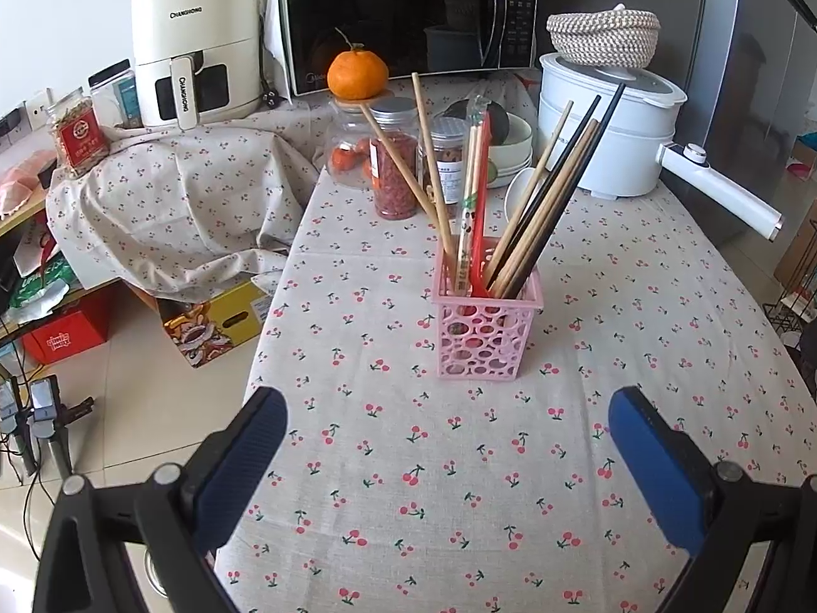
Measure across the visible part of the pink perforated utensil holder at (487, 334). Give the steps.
Actual span ≈ 7.1 cm
Edge pixels: (436, 314), (531, 328)
Span in pixels = √((531 - 436)² + (328 - 314)²) = 96 px
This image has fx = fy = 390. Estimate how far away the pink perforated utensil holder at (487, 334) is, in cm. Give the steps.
Depth = focal length × actual span / span in pixels = 390 × 7.1 / 96 = 28.8 cm
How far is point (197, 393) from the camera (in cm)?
61.8
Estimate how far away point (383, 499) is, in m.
0.24
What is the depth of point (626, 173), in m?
0.50
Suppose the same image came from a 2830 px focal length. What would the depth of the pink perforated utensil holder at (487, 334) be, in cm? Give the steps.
Depth = focal length × actual span / span in pixels = 2830 × 7.1 / 96 = 209.3 cm
